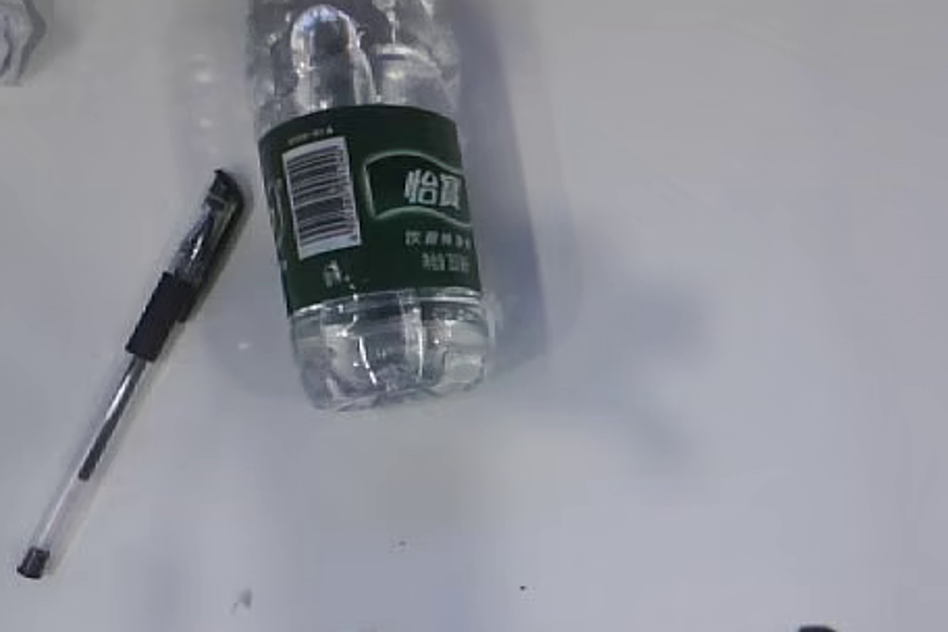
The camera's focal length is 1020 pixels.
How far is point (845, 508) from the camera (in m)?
0.347
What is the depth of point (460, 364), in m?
0.309
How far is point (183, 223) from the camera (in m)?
0.354
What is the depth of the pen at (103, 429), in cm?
34.4
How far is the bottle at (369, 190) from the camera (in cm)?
29.9
